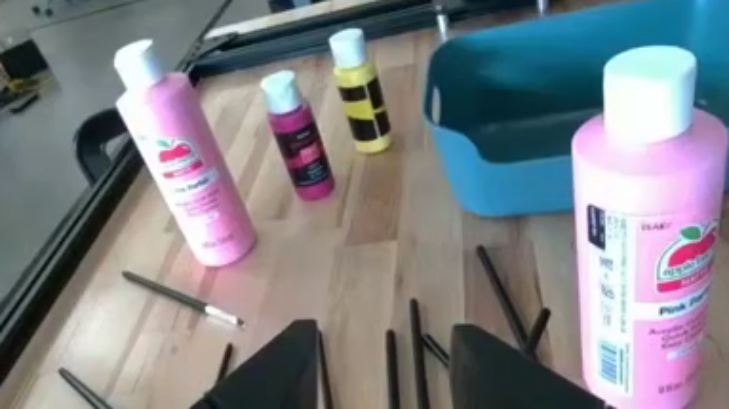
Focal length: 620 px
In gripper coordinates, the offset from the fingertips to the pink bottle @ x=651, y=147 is 3.8 inches to the right, 0.8 inches up and 4.3 inches forward.
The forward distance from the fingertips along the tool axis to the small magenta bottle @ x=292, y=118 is 14.3 inches.
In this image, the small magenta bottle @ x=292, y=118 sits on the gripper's left.
